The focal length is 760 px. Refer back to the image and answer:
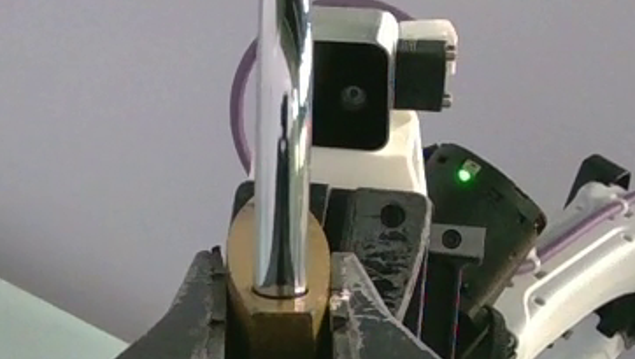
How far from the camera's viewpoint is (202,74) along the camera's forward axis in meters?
0.813

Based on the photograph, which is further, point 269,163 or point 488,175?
point 488,175

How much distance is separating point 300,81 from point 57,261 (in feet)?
2.794

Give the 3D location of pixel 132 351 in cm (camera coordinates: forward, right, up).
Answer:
(9.1, -2.2, -2.1)

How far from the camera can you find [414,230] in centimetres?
21.4

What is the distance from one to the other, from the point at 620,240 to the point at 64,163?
0.626 metres

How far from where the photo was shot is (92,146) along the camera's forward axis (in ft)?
2.793

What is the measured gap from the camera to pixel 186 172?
84.2cm

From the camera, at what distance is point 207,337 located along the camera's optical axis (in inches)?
3.89

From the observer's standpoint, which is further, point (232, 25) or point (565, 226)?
point (232, 25)

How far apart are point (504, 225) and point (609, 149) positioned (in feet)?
1.681

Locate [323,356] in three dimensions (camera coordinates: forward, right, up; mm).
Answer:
(92, 1, -22)

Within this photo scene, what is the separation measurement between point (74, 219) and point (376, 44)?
2.357 ft

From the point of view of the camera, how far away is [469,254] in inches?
11.28

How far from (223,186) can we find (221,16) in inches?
7.30

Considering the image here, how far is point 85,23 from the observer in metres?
0.820

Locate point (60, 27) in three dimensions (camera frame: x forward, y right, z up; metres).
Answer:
(0.825, -0.284, 0.169)

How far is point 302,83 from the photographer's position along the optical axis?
105 millimetres

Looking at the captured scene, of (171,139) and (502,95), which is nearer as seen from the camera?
(502,95)

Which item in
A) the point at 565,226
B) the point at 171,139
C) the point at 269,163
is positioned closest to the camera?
the point at 269,163

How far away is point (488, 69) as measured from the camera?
769mm

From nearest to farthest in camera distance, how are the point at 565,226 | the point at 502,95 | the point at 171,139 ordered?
the point at 565,226
the point at 502,95
the point at 171,139

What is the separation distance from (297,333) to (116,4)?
2.522 ft
